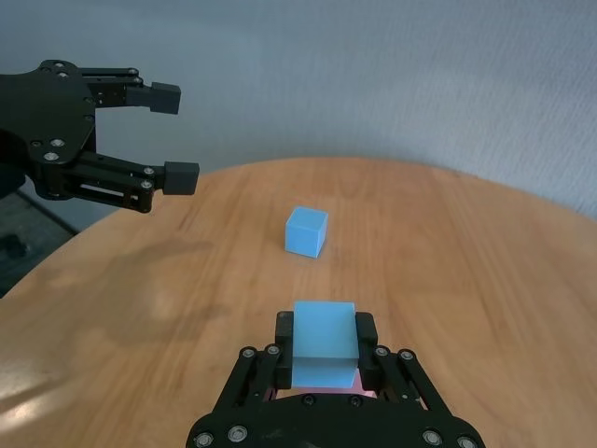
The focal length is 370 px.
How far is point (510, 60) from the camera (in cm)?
39.7
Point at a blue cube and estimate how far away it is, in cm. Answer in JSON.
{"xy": [308, 223], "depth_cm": 31.6}
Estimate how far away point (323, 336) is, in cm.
16.5
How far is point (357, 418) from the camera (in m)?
0.098
